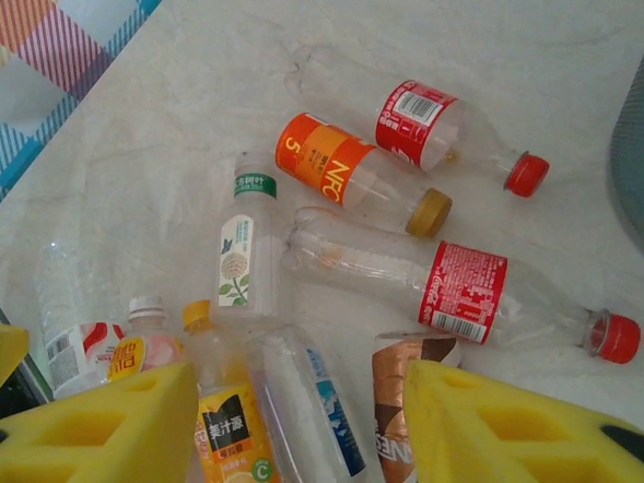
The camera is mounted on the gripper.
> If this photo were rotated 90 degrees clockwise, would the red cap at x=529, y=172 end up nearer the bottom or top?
bottom
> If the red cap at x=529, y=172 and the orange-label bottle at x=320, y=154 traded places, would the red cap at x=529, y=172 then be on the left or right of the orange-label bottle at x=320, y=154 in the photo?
left
